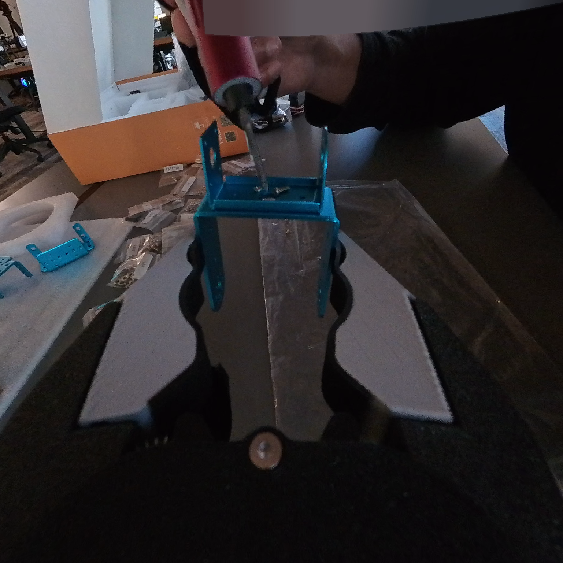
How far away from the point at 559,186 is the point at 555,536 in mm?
330

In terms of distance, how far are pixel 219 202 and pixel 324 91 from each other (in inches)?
10.65

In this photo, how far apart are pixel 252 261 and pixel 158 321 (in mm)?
213

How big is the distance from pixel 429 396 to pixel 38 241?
0.428 meters

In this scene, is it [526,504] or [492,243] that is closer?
[526,504]

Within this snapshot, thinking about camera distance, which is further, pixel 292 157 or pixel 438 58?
pixel 292 157

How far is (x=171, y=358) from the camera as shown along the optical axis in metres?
0.073

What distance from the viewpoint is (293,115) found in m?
0.553

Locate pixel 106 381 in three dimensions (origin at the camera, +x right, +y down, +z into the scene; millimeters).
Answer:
(-40, 22, 67)

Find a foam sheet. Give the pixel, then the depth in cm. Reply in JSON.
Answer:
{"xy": [14, 326], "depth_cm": 27.0}

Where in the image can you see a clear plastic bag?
(394, 250)

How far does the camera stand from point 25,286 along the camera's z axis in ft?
1.006

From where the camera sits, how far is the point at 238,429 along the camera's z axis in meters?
0.192

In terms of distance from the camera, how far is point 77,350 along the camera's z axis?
74 millimetres

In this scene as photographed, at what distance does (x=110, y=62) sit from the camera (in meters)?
0.577

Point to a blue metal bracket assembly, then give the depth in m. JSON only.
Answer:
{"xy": [263, 203], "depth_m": 0.111}

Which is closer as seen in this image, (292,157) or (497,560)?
(497,560)

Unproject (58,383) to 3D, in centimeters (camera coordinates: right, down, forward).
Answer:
(-5.0, 2.3, 6.7)

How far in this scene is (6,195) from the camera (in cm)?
232.1

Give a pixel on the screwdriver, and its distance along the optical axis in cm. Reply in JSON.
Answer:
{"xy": [223, 56], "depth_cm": 9.7}

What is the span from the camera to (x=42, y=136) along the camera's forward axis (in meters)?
3.164
